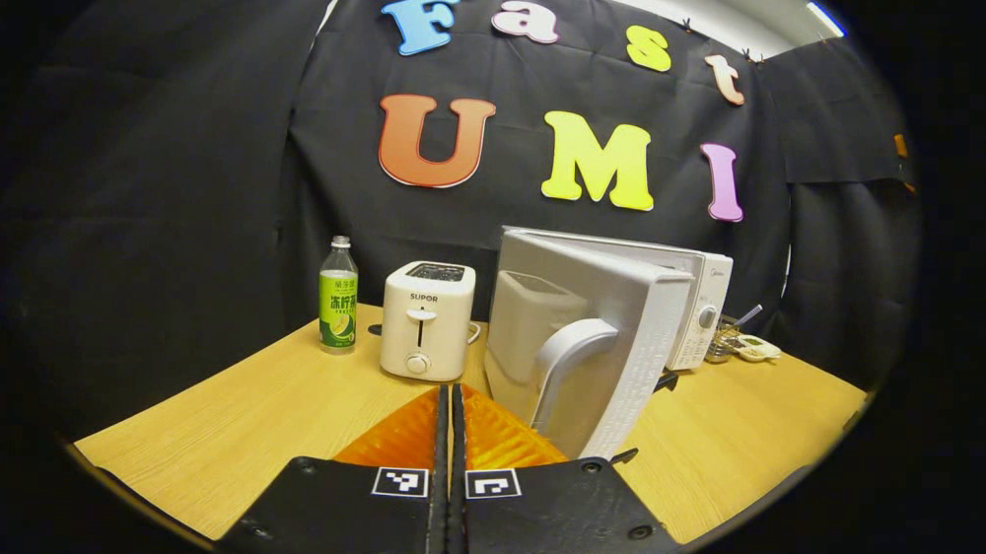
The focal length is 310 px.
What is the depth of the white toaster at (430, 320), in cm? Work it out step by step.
Real size ~ 11.1 cm
Edges: (383, 315), (468, 325)
Size in the image = sqrt((468 - 383)**2 + (325 - 315)**2) = 86 px
Distance from the camera = focal length * real size / size in the image = 310 * 11.1 / 86 = 40.0 cm
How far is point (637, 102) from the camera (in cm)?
78.1
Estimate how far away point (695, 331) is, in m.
0.408
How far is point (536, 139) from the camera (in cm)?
79.2
